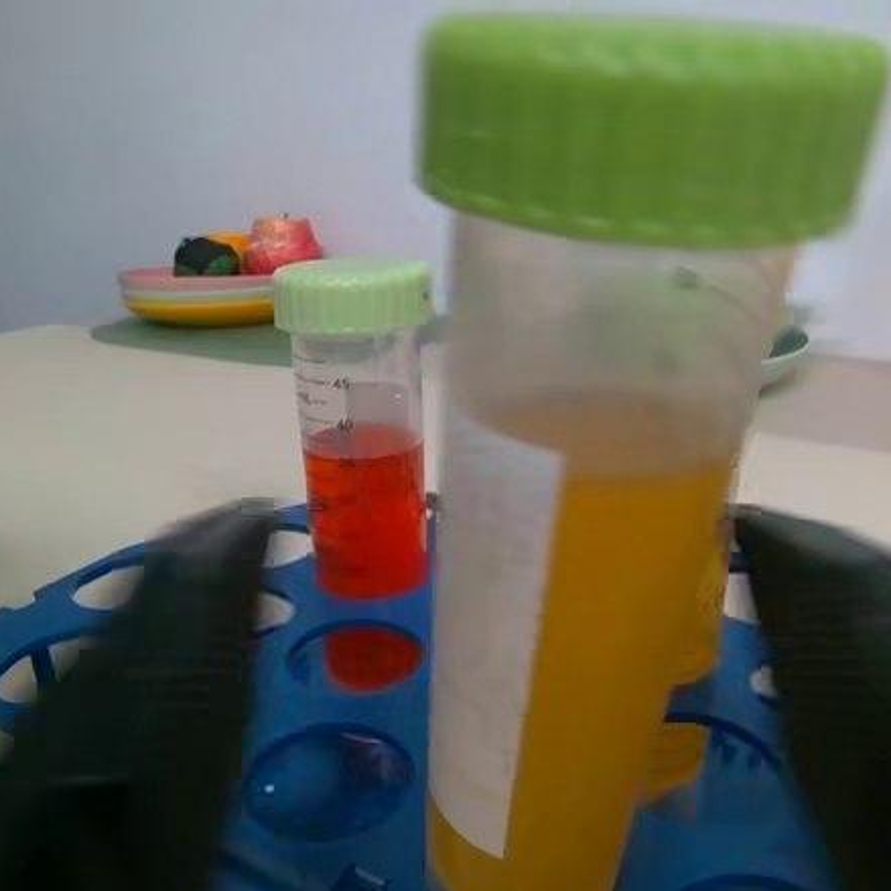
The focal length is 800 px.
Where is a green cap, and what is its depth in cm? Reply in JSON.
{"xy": [624, 130], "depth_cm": 4.9}
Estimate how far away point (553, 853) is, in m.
0.10
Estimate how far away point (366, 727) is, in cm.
14.5
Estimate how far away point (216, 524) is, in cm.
9.0
